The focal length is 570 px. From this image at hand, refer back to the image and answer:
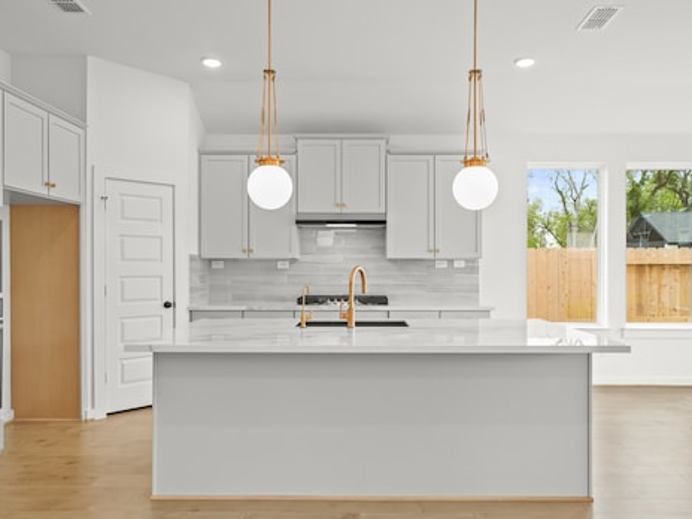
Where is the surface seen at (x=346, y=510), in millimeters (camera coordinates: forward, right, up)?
(2814, 4, -1234)

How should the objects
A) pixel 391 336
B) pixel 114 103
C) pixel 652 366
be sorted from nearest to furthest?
pixel 391 336, pixel 114 103, pixel 652 366

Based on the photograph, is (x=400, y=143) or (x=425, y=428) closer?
(x=425, y=428)

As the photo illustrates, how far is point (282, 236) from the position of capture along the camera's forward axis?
5.67m

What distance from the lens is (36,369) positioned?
4544 mm

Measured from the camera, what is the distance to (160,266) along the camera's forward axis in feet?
16.2

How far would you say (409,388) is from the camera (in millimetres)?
2947

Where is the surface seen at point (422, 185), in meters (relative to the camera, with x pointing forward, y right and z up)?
(5.62, 0.76, 0.73)

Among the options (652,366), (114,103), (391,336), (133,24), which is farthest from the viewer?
(652,366)

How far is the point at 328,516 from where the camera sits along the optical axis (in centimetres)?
275

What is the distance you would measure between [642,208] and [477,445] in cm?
417

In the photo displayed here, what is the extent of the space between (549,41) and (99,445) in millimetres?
4283

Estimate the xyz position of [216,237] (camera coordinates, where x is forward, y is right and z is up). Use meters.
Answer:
(5.65, -1.27, 0.21)

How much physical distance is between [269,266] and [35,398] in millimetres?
2395

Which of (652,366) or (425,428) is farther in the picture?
(652,366)

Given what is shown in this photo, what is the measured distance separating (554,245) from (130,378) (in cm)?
434

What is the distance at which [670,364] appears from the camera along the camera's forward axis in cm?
582

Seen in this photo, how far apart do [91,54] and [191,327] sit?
8.49 ft

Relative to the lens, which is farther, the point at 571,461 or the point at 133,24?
the point at 133,24

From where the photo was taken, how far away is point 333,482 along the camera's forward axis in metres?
2.95

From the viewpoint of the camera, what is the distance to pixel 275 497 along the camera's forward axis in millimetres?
2941

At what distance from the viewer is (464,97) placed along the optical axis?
17.6ft

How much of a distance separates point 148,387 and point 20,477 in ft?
5.33
